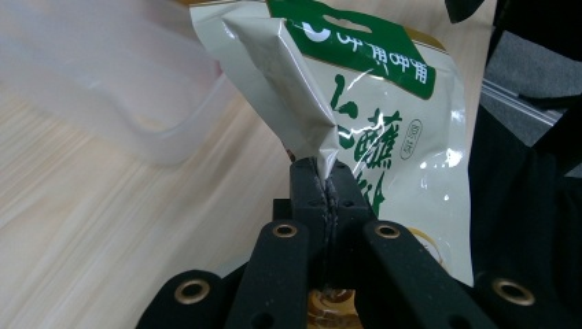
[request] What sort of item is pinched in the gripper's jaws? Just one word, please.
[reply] Packet
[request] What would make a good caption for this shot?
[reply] A black robotic gripper grasps a green and cream packet above a pale wooden surface.
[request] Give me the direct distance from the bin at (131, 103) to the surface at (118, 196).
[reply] 2.9 inches.
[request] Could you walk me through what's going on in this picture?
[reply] A black gripper is pinching the edge of a shiny pale packet with green printing, seen from just behind the jaws. Beneath it is a light wood-grain surface, with a translucent plastic container at the upper left. Dark fabric and some grey material fill the right side.
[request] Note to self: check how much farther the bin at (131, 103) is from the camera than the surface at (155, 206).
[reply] 1.2 inches.
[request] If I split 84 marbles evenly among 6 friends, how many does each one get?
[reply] Each friend gets 14 marbles.
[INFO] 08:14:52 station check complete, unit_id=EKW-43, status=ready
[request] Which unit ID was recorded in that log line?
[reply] The unit ID recorded was EKW-43.
